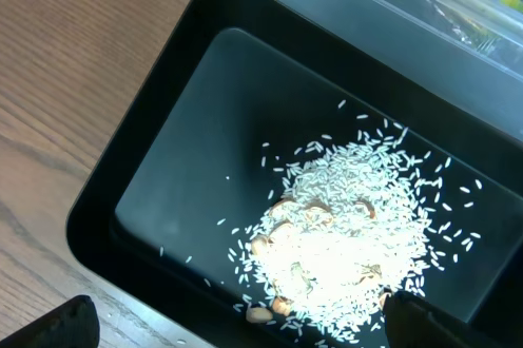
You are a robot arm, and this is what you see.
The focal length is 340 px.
**Give the straight-line distance between the black tray at (275, 73) and the tool tip. Give it in mm. Tell me briefly.**
175 millimetres.

